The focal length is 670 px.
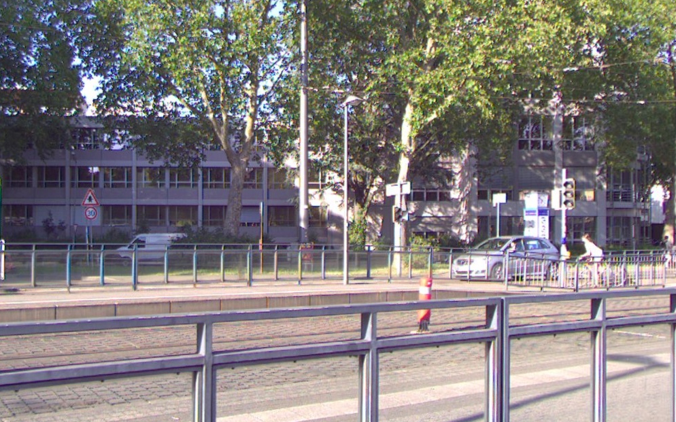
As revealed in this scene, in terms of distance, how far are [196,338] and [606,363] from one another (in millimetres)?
5079

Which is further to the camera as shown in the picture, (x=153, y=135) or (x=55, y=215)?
(x=55, y=215)

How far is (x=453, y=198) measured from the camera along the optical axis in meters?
60.1

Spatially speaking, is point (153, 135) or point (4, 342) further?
point (153, 135)

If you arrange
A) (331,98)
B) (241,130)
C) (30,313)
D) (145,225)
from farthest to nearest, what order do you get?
(145,225) > (331,98) > (241,130) > (30,313)

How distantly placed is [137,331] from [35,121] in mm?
40636

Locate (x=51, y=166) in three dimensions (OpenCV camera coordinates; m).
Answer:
(-25.54, -3.80, 56.96)

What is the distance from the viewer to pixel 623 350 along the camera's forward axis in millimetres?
7256

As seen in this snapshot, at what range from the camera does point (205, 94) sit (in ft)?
104

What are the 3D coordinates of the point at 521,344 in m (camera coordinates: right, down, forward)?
(2.45, 1.75, 9.51)

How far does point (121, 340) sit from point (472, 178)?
166 feet

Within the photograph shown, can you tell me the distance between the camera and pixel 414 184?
59.6 meters

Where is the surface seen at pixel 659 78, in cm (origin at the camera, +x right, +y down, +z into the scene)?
(1735, -696, 4000)

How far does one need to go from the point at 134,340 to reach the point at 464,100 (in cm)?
2745

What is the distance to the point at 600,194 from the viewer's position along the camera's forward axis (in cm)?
5970

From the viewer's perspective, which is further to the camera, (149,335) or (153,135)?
(153,135)

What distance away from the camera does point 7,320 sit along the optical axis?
964 cm

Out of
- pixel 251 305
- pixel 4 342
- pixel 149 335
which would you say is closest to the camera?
pixel 4 342

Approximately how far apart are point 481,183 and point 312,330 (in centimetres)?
4920

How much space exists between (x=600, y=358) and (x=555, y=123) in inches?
2165

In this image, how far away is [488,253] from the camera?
79.7 ft

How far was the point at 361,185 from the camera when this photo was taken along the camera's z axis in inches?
2300

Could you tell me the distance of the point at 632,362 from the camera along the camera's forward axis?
6.77m
